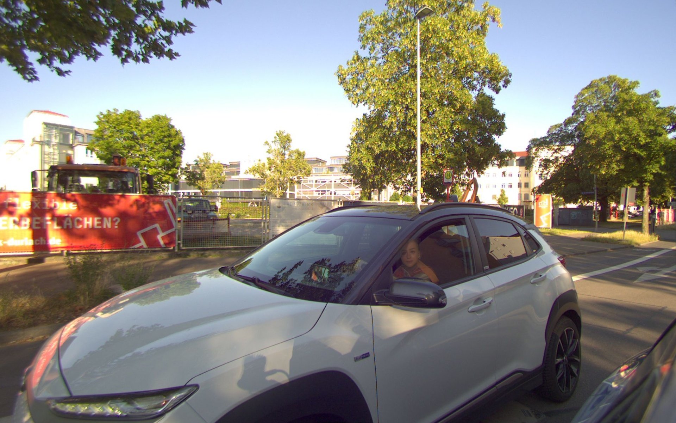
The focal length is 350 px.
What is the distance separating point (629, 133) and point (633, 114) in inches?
39.9

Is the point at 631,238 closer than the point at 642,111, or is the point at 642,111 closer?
the point at 631,238

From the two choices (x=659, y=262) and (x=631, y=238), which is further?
(x=631, y=238)

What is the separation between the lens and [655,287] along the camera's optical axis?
708cm

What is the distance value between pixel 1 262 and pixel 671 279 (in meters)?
15.5

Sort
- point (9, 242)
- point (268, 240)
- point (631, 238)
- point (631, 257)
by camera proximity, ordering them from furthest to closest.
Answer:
point (631, 238)
point (631, 257)
point (9, 242)
point (268, 240)

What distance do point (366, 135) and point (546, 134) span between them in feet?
104

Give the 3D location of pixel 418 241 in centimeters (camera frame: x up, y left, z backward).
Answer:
(-37, -97, -396)

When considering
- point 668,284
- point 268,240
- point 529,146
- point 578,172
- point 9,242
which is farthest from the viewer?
point 529,146

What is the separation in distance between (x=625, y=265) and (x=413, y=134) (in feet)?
32.3

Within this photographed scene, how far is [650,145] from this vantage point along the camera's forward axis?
67.8ft

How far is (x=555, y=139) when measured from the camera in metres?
38.9

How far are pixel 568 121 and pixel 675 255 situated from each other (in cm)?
3072

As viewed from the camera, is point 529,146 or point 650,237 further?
point 529,146

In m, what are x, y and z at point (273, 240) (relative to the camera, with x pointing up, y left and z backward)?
(-0.26, 0.50, -2.88)

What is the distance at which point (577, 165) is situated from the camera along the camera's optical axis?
38.4 meters

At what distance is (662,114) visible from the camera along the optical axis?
19.3 meters

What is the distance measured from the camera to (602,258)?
11930mm

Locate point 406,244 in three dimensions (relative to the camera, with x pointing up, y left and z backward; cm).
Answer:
(-41, -83, -399)

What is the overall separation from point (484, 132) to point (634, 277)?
9.48 metres

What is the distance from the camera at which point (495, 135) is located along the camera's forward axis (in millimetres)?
18013

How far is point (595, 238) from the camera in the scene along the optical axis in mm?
18989

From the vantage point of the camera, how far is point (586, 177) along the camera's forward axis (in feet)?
111
